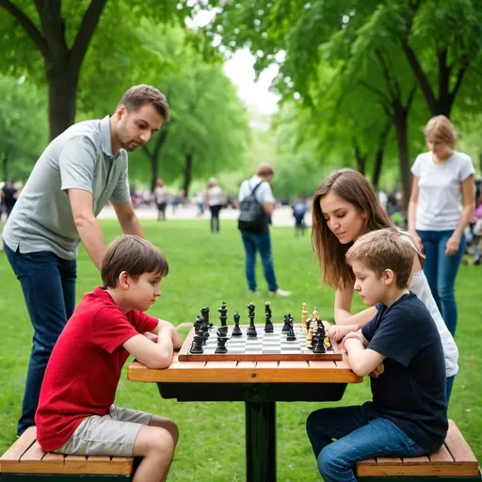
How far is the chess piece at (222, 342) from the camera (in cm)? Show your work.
Edge pixels: (221, 327), (220, 353)
Physical size: about 11.3 cm
Size in the image = sqrt((221 - 220)^2 + (353 - 327)^2) = 26 px
Focal length: about 740 px
Distance from the camera = focal length * physical size / size in the image = 740 * 11.3 / 26 = 321.6 cm
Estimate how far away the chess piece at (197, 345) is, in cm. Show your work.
Edge pixels: (196, 334), (196, 353)
Physical size: about 8.3 cm
Size in the image = 353 - 334 = 19 px
Distance from the camera = focal length * physical size / size in the image = 740 * 8.3 / 19 = 323.3 cm
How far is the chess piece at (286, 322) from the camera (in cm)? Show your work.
Edge pixels: (288, 313), (285, 332)
Physical size: about 9.6 cm
Size in the image = sqrt((288 - 285)^2 + (332 - 313)^2) = 19 px
Distance from the camera = focal length * physical size / size in the image = 740 * 9.6 / 19 = 373.9 cm
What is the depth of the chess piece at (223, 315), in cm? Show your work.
Edge pixels: (222, 301), (222, 326)
Physical size: about 12.4 cm
Size in the image = 326 - 301 = 25 px
Distance from the camera = focal length * physical size / size in the image = 740 * 12.4 / 25 = 367.0 cm
